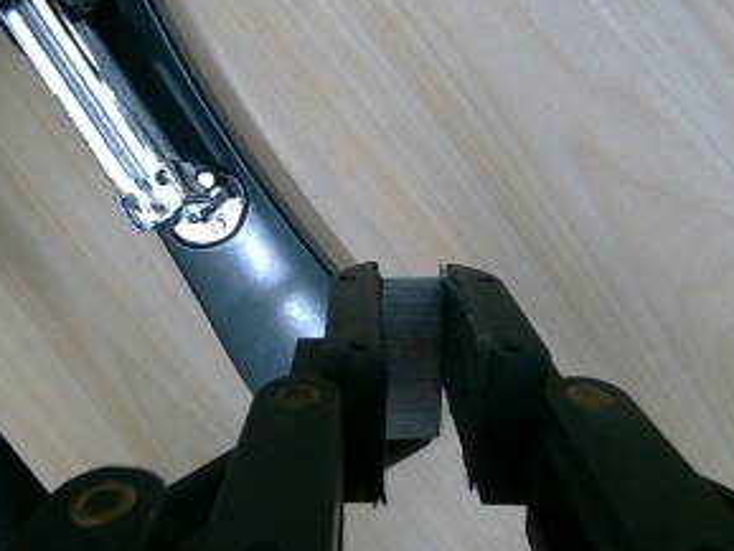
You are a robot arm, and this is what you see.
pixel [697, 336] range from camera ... 18.4 cm
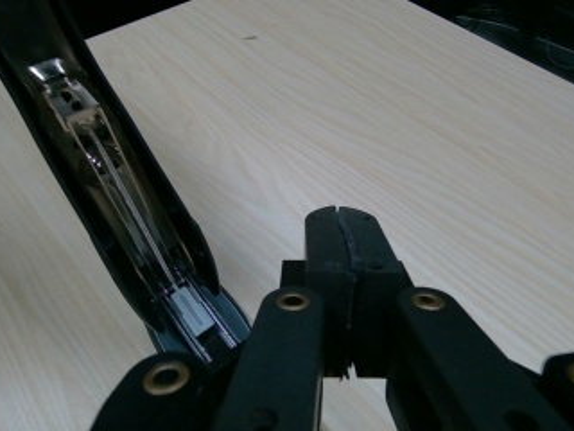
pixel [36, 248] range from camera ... 28.0 cm
